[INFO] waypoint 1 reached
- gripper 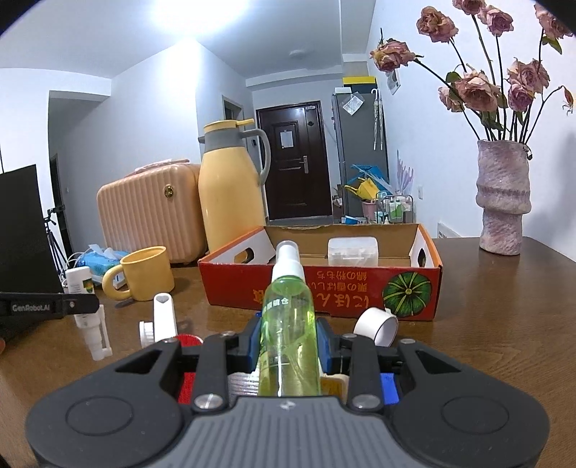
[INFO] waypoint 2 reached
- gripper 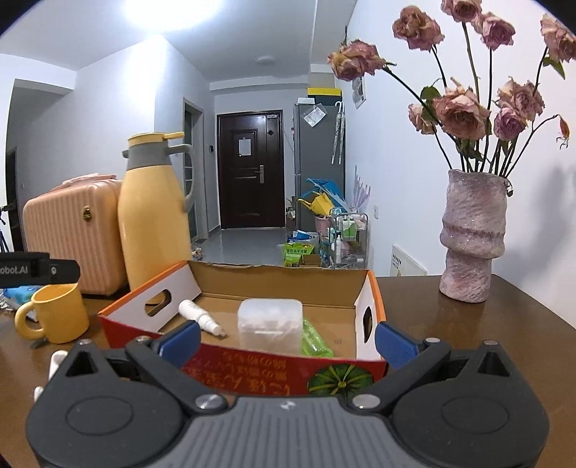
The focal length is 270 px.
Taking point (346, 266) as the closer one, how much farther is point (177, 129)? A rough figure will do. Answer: 79 cm
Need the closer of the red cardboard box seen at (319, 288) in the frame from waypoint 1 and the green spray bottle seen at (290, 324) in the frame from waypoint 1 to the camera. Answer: the green spray bottle
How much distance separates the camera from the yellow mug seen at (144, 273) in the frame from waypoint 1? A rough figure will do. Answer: 43 cm
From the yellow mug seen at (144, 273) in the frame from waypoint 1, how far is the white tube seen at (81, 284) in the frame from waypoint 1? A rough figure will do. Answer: 24 cm
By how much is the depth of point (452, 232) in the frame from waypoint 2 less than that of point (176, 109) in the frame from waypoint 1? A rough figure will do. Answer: 208 cm
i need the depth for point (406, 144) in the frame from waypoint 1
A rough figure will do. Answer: 193 cm
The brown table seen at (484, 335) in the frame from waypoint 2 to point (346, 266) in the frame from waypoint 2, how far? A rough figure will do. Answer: 179 cm
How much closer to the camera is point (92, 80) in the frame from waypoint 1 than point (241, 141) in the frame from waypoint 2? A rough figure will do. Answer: 227 cm
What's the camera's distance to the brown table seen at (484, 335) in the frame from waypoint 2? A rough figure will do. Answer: 33 cm
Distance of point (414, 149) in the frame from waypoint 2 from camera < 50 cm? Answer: no
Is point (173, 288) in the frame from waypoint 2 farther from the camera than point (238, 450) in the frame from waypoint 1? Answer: yes
